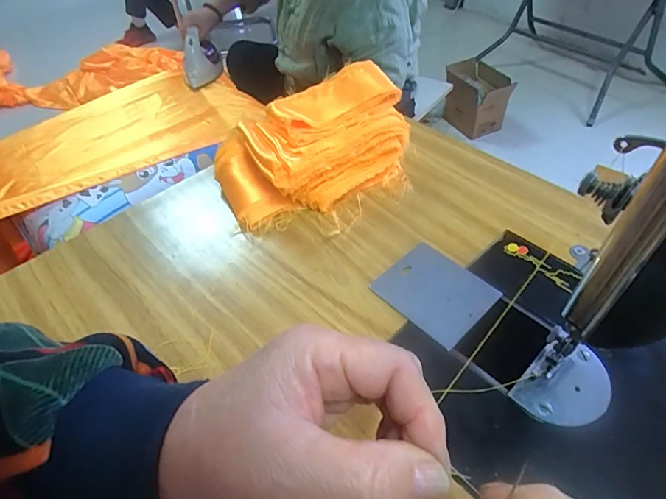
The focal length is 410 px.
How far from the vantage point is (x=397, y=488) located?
133mm

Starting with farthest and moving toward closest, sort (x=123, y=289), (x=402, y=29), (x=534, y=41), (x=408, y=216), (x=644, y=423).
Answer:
(x=534, y=41)
(x=402, y=29)
(x=408, y=216)
(x=123, y=289)
(x=644, y=423)

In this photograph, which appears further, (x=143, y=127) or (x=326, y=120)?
(x=143, y=127)

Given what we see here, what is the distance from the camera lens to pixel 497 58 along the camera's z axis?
81.38 inches

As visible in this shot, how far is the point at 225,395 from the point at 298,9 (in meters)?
1.091

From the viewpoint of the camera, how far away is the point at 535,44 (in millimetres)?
2025

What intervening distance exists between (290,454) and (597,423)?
194mm

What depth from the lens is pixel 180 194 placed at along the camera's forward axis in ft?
1.279

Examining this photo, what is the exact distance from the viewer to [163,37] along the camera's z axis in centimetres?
248.2

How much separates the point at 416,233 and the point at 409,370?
0.198 m

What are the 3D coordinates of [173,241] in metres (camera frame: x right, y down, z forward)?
(-0.134, -0.007, 0.346)

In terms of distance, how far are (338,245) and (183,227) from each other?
0.137 m

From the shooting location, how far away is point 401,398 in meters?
0.151

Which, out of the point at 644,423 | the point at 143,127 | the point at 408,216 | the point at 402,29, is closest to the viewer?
the point at 644,423

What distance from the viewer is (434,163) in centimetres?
39.7

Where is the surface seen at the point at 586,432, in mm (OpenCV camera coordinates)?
(142, 103, 232)

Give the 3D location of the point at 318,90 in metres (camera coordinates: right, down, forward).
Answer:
(-0.013, -0.146, 0.379)

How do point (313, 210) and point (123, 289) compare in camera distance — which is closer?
point (123, 289)

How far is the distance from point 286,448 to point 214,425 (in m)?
0.027

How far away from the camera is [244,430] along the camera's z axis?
0.139 metres

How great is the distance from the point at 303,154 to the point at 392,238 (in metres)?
0.099

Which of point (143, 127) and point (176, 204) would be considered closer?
point (176, 204)

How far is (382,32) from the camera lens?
91.2 centimetres
